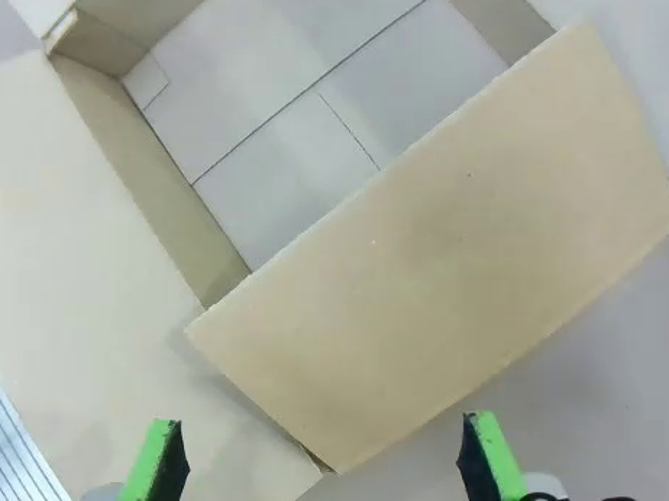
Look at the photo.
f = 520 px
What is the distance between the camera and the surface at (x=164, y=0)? 370 millimeters.
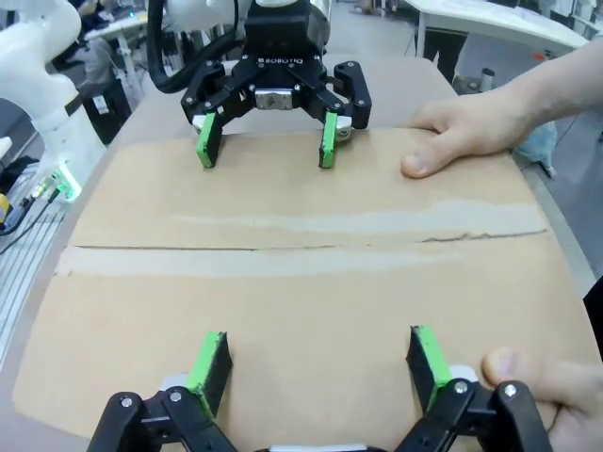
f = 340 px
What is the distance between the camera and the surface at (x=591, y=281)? 1172 millimeters.
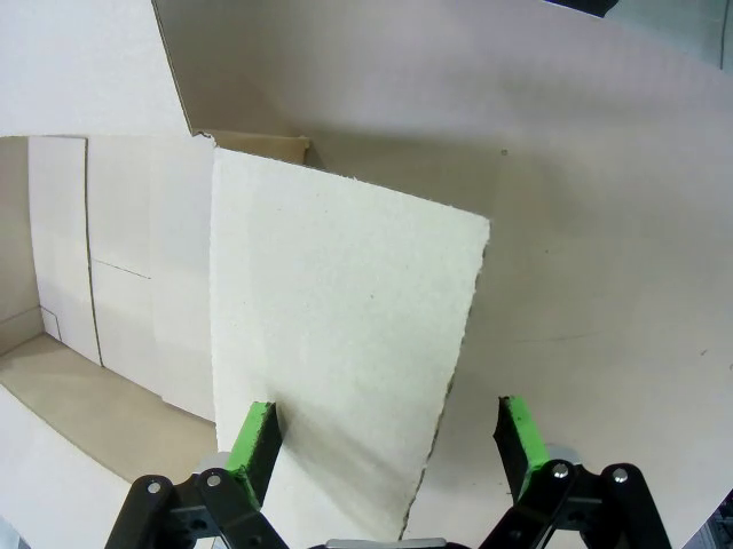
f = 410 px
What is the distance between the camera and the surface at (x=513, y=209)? 228 millimeters.
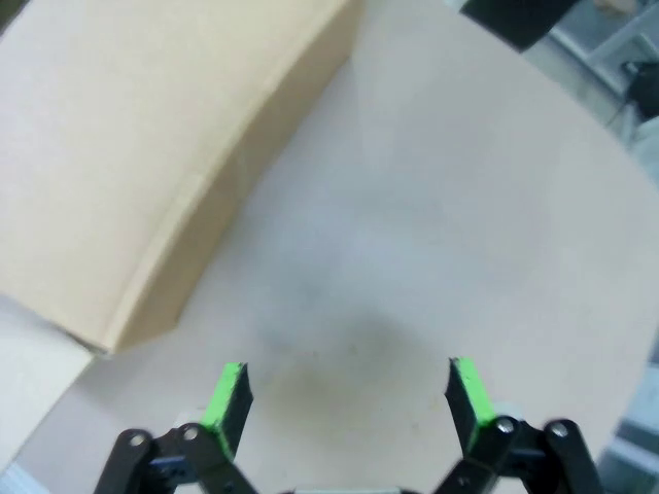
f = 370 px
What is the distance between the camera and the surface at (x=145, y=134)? 137 millimeters.
